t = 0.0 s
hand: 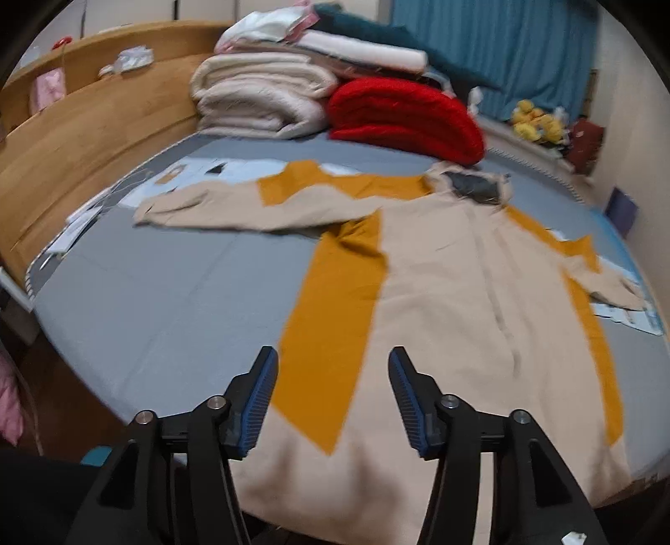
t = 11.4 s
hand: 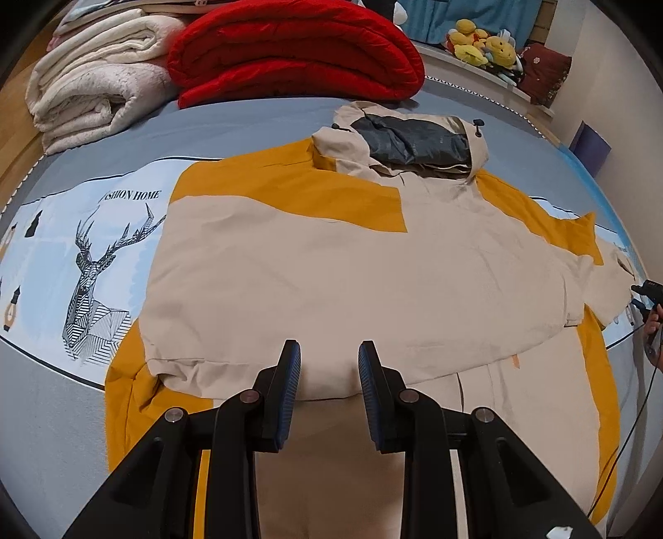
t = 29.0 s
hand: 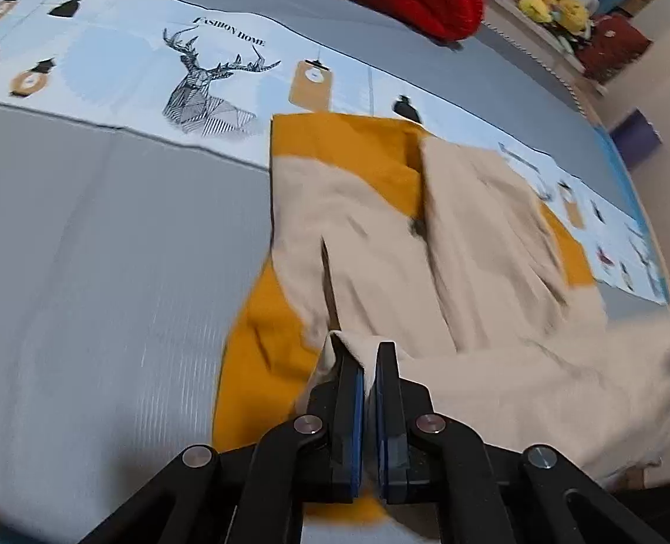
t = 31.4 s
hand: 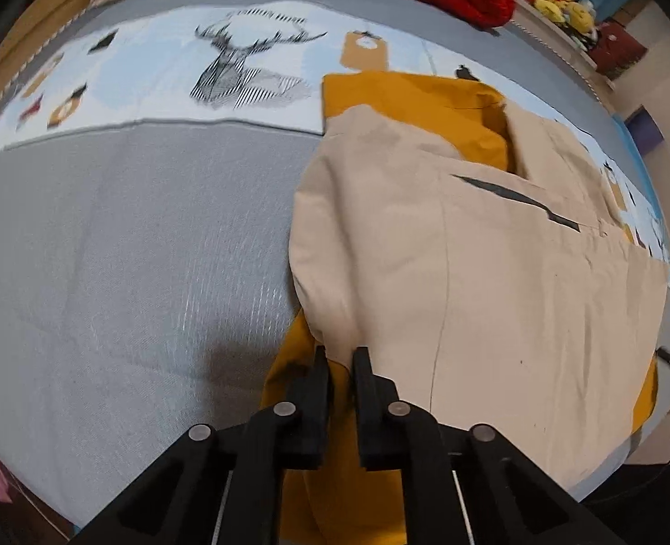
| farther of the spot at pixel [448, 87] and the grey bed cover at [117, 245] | the spot at pixel [448, 87] |
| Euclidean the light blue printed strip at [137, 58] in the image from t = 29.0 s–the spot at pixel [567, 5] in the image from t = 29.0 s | 161 centimetres |
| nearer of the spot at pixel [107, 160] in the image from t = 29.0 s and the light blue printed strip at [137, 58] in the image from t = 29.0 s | the spot at pixel [107, 160] in the image from t = 29.0 s |
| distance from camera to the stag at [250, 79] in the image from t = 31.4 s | 22 centimetres |
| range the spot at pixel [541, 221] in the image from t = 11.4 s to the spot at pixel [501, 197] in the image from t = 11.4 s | 10 centimetres |
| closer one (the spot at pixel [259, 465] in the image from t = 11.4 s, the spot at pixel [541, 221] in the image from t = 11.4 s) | the spot at pixel [259, 465] in the image from t = 11.4 s |
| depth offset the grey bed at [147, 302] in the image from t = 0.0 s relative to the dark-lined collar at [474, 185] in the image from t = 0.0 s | -25 centimetres |
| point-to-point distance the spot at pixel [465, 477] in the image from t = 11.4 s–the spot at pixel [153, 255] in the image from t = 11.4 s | 30 centimetres |
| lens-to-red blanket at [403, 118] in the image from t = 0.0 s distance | 72 centimetres |
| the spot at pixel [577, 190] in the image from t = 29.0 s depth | 77 centimetres |
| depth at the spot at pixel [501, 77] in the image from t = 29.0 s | 86 centimetres |
